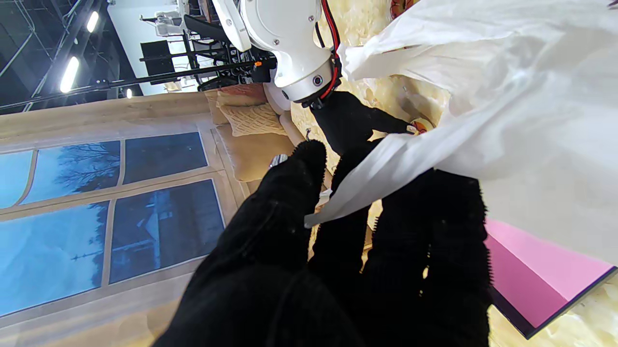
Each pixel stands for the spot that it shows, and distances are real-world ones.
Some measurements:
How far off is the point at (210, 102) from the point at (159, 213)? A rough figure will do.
About 57 centimeters
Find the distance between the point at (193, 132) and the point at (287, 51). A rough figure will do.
About 72 centimeters
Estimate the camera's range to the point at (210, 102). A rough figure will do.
About 103 centimeters
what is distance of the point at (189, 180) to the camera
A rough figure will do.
About 70 centimeters
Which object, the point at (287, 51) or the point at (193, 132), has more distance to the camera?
The point at (193, 132)
